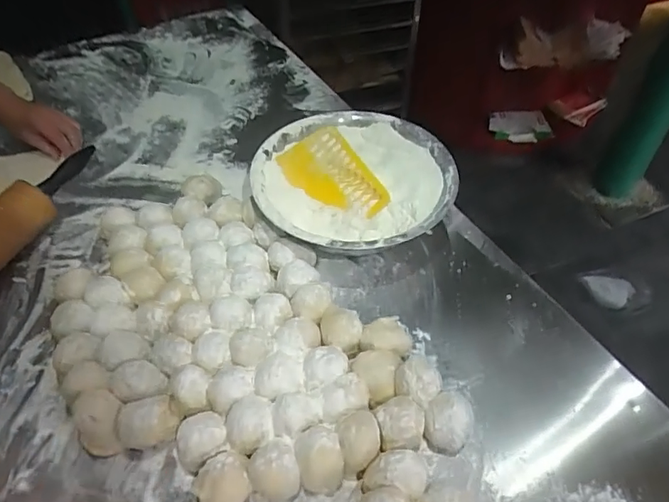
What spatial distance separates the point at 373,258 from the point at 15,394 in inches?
18.30

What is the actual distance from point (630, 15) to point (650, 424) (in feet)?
5.058

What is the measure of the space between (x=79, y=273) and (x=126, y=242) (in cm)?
7.2

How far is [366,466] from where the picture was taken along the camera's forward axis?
0.517 meters

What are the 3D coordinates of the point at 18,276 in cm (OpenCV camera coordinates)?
(-42.8, 3.5, 71.0)

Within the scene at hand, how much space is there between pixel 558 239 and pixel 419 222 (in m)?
1.199

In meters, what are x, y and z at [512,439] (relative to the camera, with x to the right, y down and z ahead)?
(0.259, 0.274, 0.765)

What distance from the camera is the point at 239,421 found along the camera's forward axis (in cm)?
53.1

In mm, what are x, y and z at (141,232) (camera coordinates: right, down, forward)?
(-262, -26, 710)

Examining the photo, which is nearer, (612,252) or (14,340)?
(14,340)

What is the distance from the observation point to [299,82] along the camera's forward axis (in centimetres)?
102.6

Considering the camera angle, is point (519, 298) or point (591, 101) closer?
point (519, 298)

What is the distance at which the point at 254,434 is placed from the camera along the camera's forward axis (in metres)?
0.528

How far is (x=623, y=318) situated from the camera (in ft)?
5.448

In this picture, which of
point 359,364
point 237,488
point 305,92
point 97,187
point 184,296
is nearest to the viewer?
point 237,488

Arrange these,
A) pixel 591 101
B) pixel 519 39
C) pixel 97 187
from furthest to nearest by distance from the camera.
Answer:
pixel 591 101 > pixel 519 39 > pixel 97 187

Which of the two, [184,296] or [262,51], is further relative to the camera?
[262,51]

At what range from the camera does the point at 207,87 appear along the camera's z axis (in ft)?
3.465

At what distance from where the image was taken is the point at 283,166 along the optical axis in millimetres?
759

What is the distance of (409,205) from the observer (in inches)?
27.04

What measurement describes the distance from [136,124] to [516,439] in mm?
827

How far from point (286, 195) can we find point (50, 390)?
14.94 inches

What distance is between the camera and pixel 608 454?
1.257 metres
